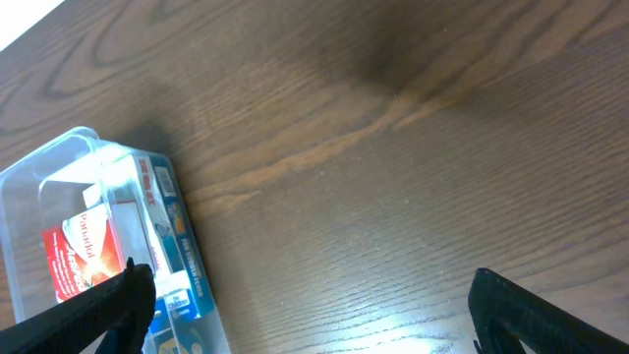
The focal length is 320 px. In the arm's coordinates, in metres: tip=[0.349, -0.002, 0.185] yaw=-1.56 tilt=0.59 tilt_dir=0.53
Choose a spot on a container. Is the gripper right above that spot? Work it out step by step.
Container: pixel (85, 176)
Going straight down, the gripper lands at: (382, 231)
Error right in the image ~ -0.293 m
Error up in the image ~ 0.049 m
Image right, in the arm's axes = (cos(yaw), sin(yaw)) = (cos(-1.56), sin(-1.56)) = (0.011, -1.000)
Image up, in the arm's axes = (-sin(yaw), cos(yaw)) = (1.000, 0.011)
Move = error right * image right + error up * image up = -0.293 * (0.011, -1.000) + 0.049 * (1.000, 0.011) = (0.046, 0.294) m
New position = tip + move = (0.349, -0.002) + (0.046, 0.294) = (0.395, 0.292) m
Distance to move = sqrt(0.046**2 + 0.294**2) = 0.298 m
Lined up (within 0.02 m)? 0.298 >= 0.02, so no
